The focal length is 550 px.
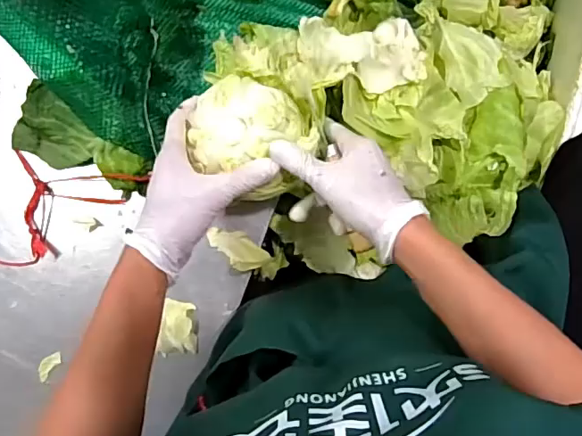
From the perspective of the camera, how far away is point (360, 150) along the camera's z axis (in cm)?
44.0

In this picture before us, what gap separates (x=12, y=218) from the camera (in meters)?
0.571

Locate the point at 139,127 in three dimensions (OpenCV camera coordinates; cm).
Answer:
(-14.4, -8.7, 50.5)

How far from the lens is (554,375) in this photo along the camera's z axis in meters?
0.313

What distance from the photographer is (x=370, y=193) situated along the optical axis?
417mm

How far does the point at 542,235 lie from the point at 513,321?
0.601ft

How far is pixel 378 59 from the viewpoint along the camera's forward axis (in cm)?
56.7

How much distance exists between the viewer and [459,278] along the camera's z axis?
37.5 cm

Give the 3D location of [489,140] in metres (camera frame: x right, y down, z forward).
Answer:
(0.224, -0.087, 0.584)

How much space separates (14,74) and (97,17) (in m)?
0.197

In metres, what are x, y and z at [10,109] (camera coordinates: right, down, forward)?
(-0.329, -0.128, 0.575)

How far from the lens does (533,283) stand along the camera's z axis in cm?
46.3

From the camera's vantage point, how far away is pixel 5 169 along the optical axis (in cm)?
57.4

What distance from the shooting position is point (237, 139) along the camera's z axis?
44.1 cm

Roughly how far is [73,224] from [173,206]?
20.7cm
